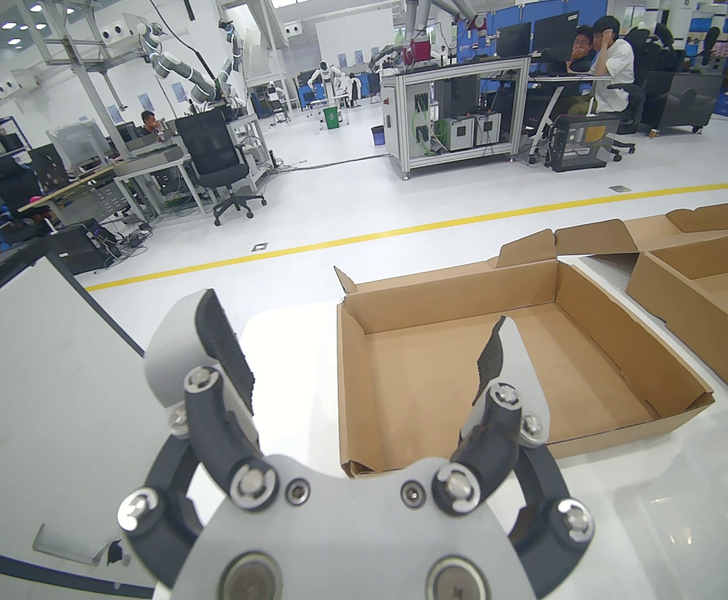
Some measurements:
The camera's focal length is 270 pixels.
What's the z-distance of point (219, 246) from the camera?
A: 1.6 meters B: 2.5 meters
B
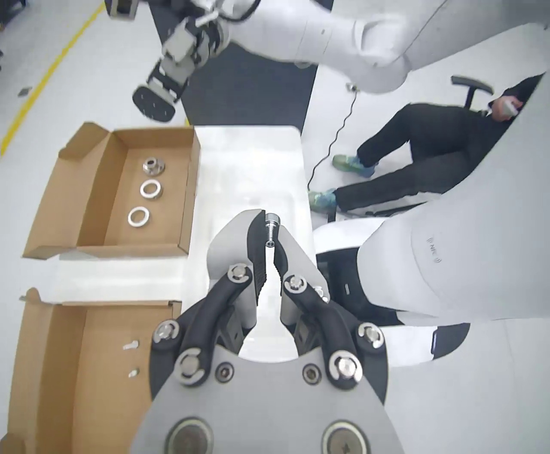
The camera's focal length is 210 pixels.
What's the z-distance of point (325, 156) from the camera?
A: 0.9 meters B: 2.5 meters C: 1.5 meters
C
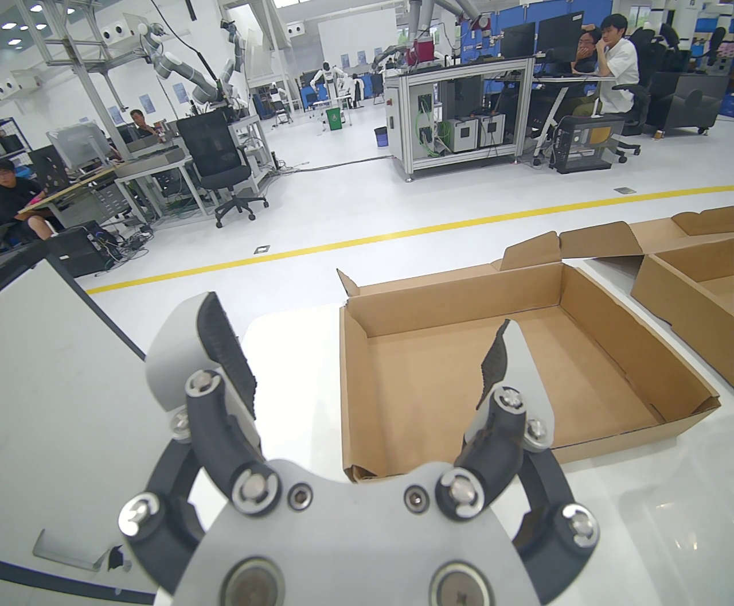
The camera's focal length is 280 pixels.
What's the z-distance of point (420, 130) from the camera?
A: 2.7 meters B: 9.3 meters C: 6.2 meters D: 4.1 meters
A
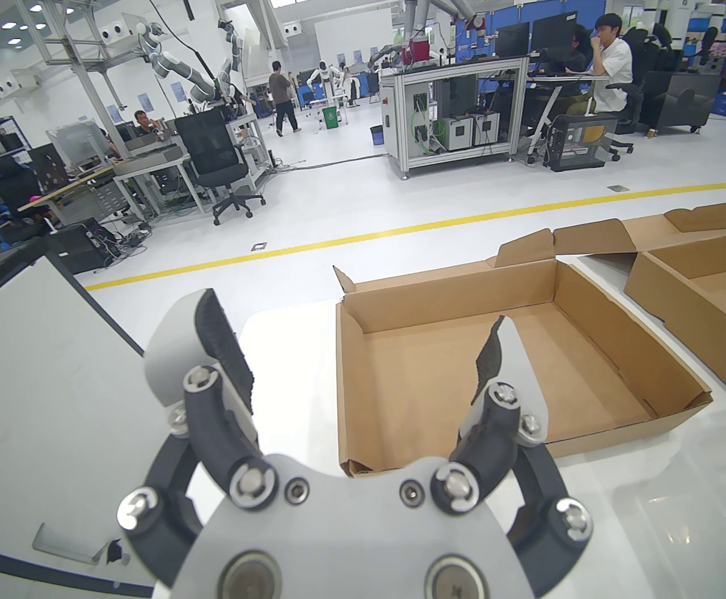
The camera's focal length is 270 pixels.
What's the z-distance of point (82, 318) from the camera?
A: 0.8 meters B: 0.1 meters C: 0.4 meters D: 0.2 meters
C
